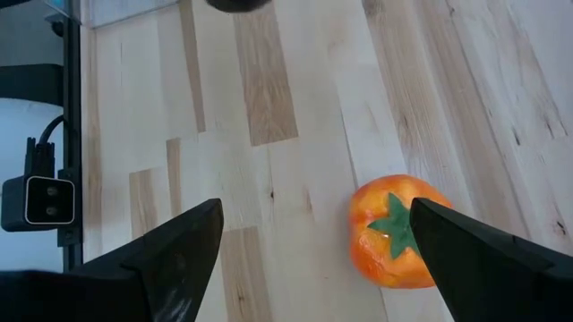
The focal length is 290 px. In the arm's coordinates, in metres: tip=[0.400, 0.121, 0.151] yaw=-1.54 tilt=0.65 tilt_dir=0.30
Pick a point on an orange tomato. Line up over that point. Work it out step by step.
Orange tomato: at (398, 273)
Where the gripper would land: (336, 227)
Offset right in the picture ~ 0.040 m
Offset up in the picture ~ -0.030 m
Picture right, in the arm's axes = (cos(yaw), sin(yaw)) = (cos(-1.54), sin(-1.54)) = (0.031, -1.000)
Picture up, in the arm's axes = (-sin(yaw), cos(yaw)) = (1.000, 0.031)
Move = offset right * picture right + offset up * picture up = 0.040 * (0.031, -1.000) + (-0.030) * (1.000, 0.031) = (-0.029, -0.041) m
Target = tip + move = (0.400, 0.121) + (-0.029, -0.041) = (0.371, 0.080) m
Distance to move = sqrt((-0.029)**2 + (-0.041)**2) = 0.050 m
Lined up already (within 0.02 m)? 0.050 >= 0.02, so no
